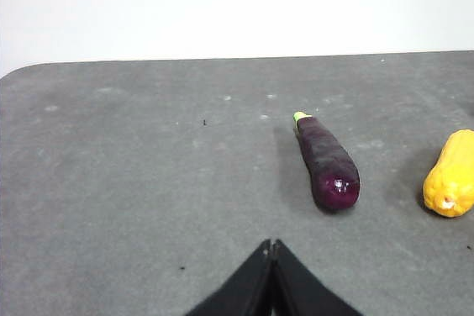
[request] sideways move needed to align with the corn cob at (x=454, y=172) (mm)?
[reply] 149 mm right
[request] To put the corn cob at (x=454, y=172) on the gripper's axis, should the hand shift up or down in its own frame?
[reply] down
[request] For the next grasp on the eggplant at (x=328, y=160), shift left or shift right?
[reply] right
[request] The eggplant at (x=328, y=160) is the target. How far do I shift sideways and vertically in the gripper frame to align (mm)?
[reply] 49 mm right, 33 mm down
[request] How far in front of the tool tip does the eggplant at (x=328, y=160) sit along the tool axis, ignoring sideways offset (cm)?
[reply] around 20.1 cm
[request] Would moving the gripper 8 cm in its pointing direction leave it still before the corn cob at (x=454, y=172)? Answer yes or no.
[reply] yes
